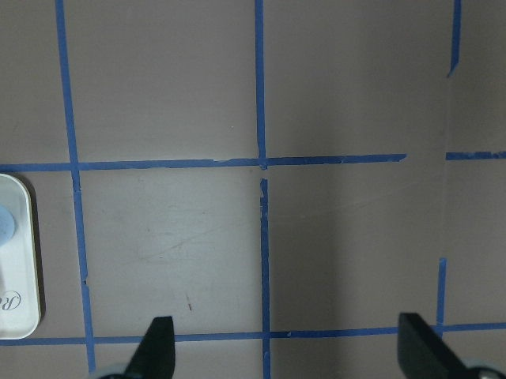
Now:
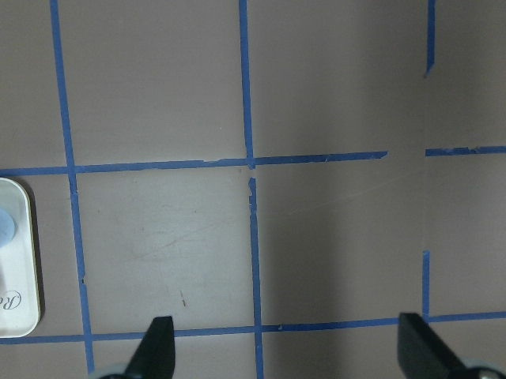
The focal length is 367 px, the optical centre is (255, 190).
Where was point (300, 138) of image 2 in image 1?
[314, 138]
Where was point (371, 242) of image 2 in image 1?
[386, 248]
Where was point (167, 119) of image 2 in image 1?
[176, 116]
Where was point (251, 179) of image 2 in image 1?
[262, 180]
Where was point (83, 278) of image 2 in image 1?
[85, 279]
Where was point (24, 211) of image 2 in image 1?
[25, 208]
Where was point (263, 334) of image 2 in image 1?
[271, 340]
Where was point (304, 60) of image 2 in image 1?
[322, 56]
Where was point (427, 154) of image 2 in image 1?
[447, 158]
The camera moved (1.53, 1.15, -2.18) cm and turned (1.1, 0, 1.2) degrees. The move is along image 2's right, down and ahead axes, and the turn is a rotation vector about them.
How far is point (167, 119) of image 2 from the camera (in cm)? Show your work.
Same point in image 1: (176, 116)
Lens distortion: small
With the camera's turn undone = (176, 116) rotated by (-1.1, 0, -1.2) degrees = (175, 125)
Shift in x = 175 - 167 = 8 px, too small to triangulate
Depth ≈ 48.5 cm
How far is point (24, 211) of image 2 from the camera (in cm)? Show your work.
Same point in image 1: (25, 208)
Lens distortion: small
With the camera's turn undone = (25, 208) rotated by (-1.1, 0, -1.2) degrees = (25, 220)
Shift in y = 220 - 211 = 9 px, too small to triangulate
Depth ≈ 49.1 cm
